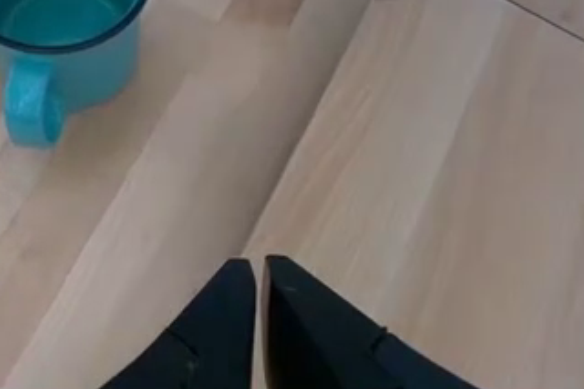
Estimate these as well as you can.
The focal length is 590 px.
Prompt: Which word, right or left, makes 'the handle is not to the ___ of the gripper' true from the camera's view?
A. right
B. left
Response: A

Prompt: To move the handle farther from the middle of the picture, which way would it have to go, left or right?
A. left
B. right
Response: A

